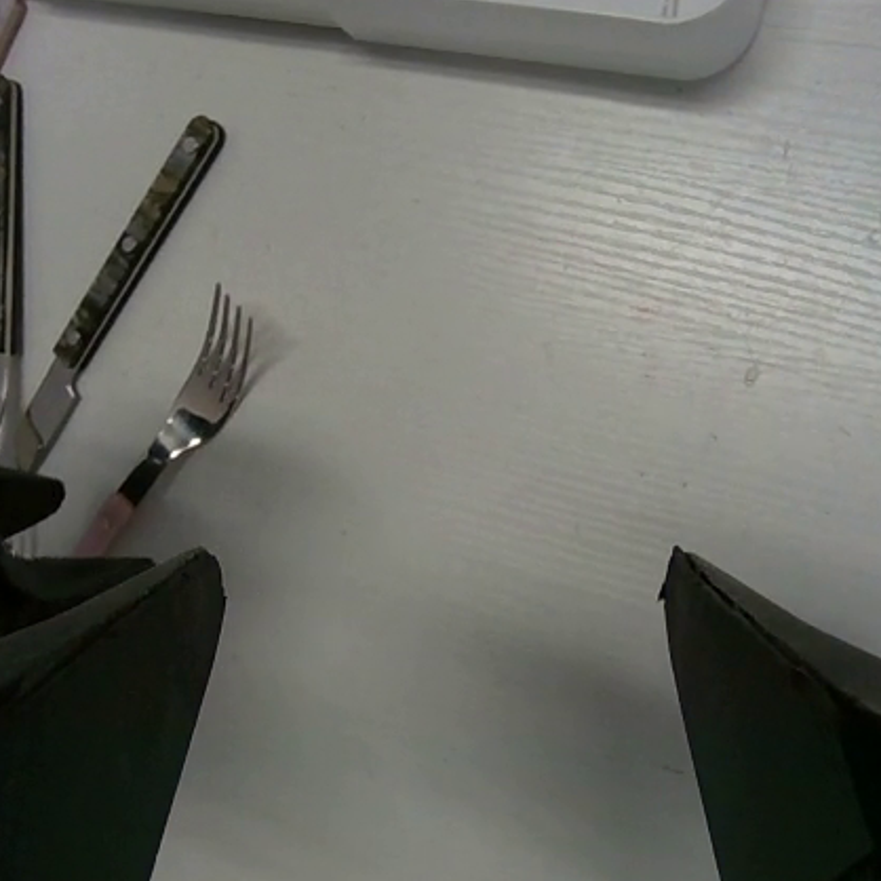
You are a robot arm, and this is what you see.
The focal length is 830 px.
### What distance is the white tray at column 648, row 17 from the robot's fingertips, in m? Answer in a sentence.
The fingertips are 0.162 meters from the white tray at column 648, row 17.

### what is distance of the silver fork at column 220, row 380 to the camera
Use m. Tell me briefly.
Depth: 0.317 meters.

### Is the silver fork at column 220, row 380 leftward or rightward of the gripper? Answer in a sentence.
That's left.

